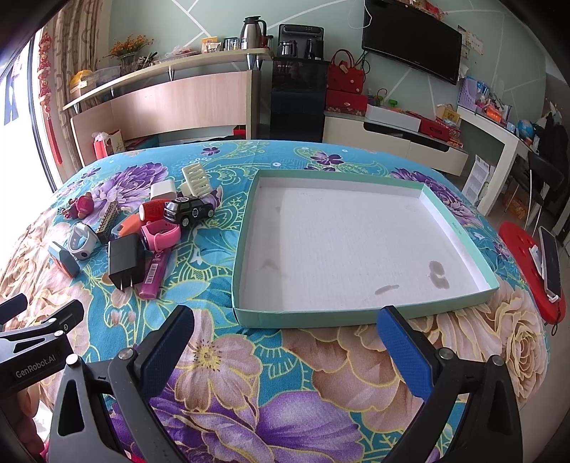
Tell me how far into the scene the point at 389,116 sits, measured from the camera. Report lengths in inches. 47.2 in
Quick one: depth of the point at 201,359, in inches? 5.8 in
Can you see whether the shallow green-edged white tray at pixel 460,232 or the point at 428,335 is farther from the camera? the shallow green-edged white tray at pixel 460,232
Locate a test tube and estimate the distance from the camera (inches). can't see any test tube
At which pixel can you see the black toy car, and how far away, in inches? 189,210, 9.7 in
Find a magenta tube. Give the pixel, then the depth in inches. 153,274, 7.6 in
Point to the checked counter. no checked counter in this image
